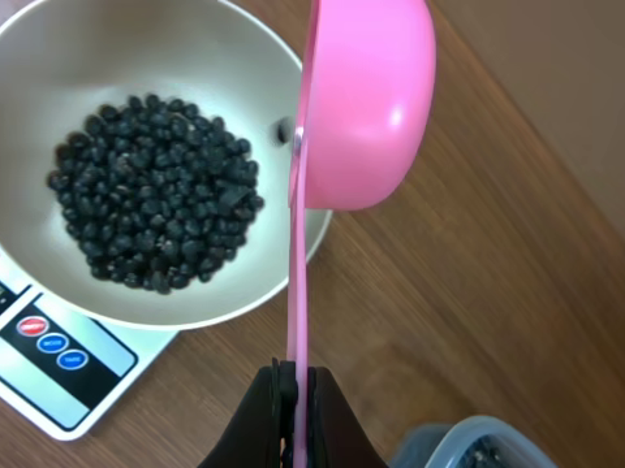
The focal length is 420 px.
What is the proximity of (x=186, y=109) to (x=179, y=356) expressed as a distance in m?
0.160

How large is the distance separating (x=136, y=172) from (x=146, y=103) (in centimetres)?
4.9

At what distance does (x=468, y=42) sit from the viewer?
1.401 ft

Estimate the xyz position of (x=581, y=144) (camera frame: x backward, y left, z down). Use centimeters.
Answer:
(-43.3, -27.1, -9.0)

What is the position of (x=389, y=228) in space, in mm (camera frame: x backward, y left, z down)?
(-359, -65, -5)

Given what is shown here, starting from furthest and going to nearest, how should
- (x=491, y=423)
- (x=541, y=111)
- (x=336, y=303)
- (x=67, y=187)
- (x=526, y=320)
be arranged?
(x=541, y=111), (x=526, y=320), (x=336, y=303), (x=491, y=423), (x=67, y=187)

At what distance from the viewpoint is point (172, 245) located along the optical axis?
0.229m

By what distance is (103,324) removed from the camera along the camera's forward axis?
240 mm

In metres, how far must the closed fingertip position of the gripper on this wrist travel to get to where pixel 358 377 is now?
0.249

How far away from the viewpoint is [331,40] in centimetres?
10.0

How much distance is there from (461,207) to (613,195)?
0.622ft

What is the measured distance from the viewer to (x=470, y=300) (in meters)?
0.383

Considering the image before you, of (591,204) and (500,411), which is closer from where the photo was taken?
(500,411)

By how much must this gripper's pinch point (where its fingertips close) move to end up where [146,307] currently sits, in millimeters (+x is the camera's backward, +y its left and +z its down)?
(-112, 79, 2)

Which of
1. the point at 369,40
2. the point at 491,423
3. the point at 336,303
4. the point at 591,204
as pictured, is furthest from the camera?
the point at 591,204

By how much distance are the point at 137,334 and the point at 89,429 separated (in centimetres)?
6.7

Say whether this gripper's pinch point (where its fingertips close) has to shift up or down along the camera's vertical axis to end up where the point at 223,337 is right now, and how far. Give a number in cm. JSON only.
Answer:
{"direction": "down", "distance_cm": 3.7}

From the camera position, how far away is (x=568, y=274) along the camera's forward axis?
43.9 cm

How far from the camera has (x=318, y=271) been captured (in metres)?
0.326

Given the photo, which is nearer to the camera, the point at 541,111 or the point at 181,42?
the point at 181,42

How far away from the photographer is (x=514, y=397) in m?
0.389

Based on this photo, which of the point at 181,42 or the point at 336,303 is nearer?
the point at 181,42

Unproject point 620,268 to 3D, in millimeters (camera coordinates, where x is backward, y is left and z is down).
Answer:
(-473, -338, 38)

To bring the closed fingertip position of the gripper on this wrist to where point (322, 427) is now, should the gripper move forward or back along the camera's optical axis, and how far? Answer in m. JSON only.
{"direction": "back", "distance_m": 0.030}

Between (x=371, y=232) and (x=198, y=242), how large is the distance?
0.160m

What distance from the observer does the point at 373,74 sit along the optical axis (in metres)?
0.101

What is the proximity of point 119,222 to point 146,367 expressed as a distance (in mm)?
102
